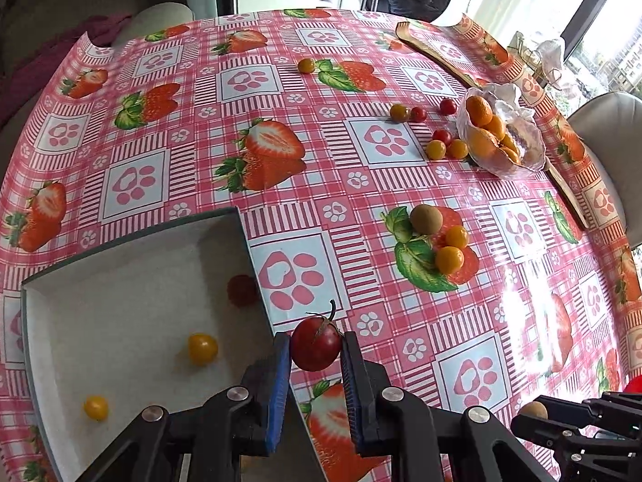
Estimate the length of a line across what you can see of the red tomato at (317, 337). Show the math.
Real size ≈ 2.2 cm
Edge pixels: (305, 318), (333, 361)
Size in the image = √((333 − 305)² + (361 − 318)²) = 51 px
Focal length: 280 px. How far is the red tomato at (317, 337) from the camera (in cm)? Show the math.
Distance from the camera = focal length × real size / size in the image = 280 × 2.2 / 51 = 12.1 cm
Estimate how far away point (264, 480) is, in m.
0.15
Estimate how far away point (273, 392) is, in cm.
8.0
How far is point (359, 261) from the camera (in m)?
0.22
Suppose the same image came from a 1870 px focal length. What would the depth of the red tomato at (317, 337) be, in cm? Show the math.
Distance from the camera = focal length × real size / size in the image = 1870 × 2.2 / 51 = 80.7 cm
